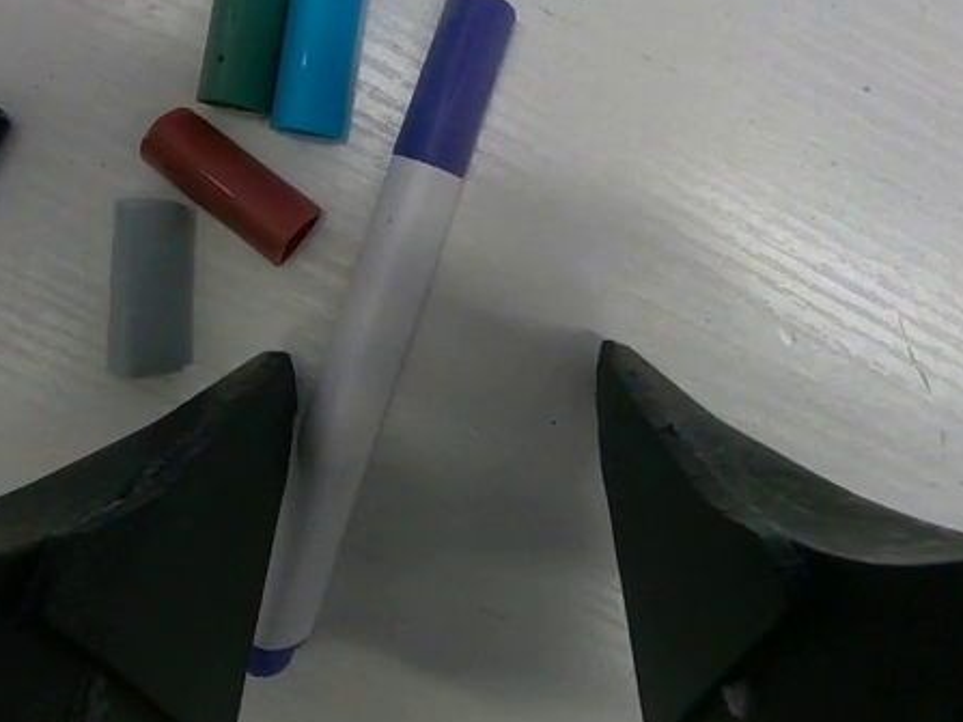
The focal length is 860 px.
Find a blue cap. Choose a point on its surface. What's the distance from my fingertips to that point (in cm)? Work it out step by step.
Where the fingertips would meet: at (443, 370), depth ≈ 14.9 cm
Blue cap: at (438, 136), depth ≈ 14.2 cm
Ahead = object depth - fingertip depth = 14.2 - 14.9 = -0.7 cm
Right of the fingertips ≈ -0.1 cm
Down from the fingertips ≈ -4.0 cm
Straight-line distance = √(ahead² + right² + down²) = √((-0.7)² + (-0.1)² + (-4.0)²) = 4.1 cm
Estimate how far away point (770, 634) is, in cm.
6.3
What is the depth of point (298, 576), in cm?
15.1
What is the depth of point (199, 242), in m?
0.149
